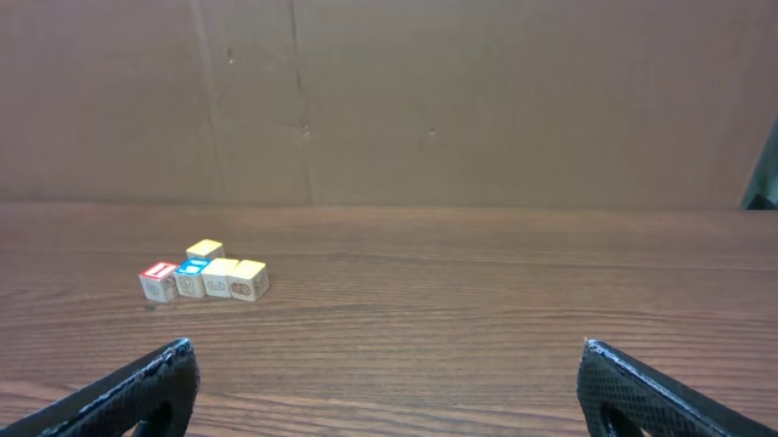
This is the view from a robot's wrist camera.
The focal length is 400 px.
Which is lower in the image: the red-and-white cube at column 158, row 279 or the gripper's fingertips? the gripper's fingertips
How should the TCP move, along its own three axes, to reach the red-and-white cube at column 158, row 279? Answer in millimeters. left by 240 mm; down by 159 mm; forward by 273 mm
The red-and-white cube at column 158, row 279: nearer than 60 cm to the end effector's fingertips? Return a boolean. true
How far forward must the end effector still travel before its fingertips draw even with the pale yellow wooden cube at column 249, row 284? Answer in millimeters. approximately 271 mm
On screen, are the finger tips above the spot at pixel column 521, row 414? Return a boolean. true
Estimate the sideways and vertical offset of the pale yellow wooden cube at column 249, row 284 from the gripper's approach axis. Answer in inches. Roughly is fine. left by 6 in; down by 6 in
